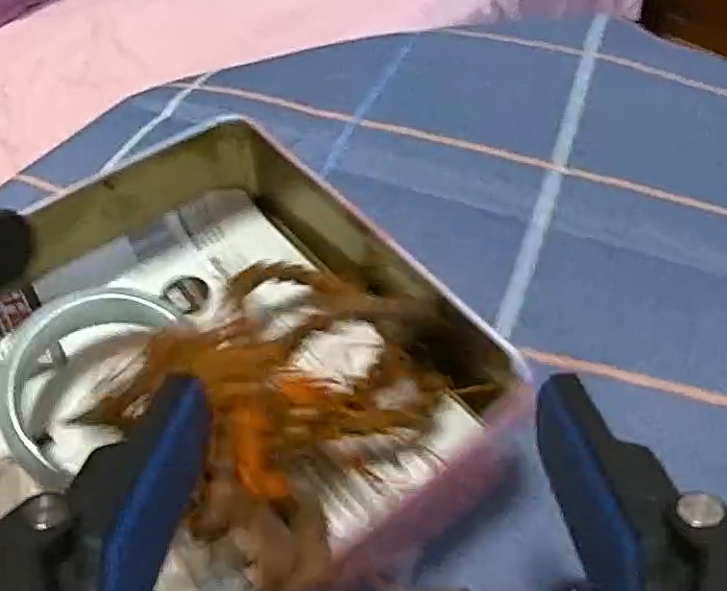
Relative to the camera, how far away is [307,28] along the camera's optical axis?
2.098 ft

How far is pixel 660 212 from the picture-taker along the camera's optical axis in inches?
9.20

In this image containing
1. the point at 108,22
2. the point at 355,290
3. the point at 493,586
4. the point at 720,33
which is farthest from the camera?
the point at 720,33

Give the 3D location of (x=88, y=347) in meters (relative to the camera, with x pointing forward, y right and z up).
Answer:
(0.208, -0.095, -0.020)

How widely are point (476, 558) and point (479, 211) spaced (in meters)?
0.131

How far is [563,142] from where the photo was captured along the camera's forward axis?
0.854 ft

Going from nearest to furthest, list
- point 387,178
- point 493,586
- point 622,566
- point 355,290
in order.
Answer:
point 622,566
point 493,586
point 355,290
point 387,178

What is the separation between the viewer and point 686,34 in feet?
4.424

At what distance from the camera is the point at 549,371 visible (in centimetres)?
20.0

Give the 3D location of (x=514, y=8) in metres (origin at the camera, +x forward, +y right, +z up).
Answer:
(0.765, 0.201, 0.372)

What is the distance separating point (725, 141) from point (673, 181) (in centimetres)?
4.4

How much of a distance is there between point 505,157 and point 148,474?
211 millimetres

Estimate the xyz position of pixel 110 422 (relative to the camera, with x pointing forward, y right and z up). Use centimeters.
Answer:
(18.8, -7.9, -4.1)

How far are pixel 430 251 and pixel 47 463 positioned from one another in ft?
0.494

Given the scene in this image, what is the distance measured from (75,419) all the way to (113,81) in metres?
0.499

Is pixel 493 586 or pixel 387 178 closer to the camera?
pixel 493 586

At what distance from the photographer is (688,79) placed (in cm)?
28.2

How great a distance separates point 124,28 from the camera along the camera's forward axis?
666 millimetres

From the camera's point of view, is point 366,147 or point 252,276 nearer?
point 252,276

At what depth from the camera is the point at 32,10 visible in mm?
730

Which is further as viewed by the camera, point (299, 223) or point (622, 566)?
point (299, 223)

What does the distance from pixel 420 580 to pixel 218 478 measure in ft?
0.202

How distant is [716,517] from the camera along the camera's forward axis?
7.1 centimetres
